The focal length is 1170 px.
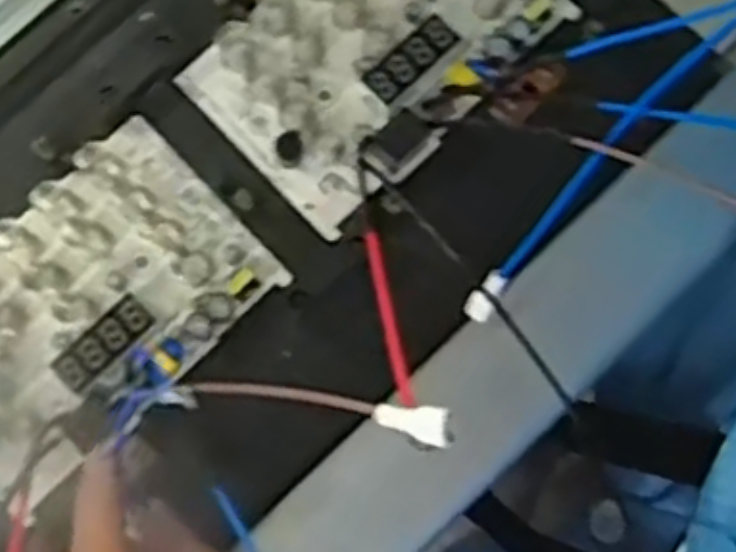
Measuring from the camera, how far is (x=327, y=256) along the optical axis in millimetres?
455

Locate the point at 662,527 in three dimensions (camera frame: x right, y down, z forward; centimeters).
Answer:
(13.3, 11.4, 55.0)

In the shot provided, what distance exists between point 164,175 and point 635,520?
10.70 inches

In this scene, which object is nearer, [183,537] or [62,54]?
[183,537]

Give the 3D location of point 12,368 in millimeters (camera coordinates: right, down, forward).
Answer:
(-135, 35, 441)

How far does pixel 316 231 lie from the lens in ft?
1.51

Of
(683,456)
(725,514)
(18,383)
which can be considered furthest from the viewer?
(683,456)

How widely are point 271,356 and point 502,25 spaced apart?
0.16 meters

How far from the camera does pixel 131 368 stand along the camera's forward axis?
441 millimetres

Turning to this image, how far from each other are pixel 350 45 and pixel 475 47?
5.0 centimetres

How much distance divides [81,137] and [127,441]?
0.388 feet

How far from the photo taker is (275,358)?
1.463 ft

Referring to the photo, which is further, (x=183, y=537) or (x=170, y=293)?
(x=170, y=293)

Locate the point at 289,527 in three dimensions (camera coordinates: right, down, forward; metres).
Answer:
(-0.030, 0.095, 0.448)

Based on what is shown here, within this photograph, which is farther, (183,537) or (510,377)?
(510,377)

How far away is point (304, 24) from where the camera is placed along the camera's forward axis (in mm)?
463

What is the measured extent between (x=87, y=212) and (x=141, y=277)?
0.03 m

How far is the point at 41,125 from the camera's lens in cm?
44.9

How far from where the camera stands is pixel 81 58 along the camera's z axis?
0.46m

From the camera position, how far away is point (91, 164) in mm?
451

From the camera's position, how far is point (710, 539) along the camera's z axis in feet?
1.28

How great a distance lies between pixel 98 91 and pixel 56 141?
0.03 m

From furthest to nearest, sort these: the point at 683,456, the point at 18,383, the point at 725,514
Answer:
the point at 683,456
the point at 18,383
the point at 725,514
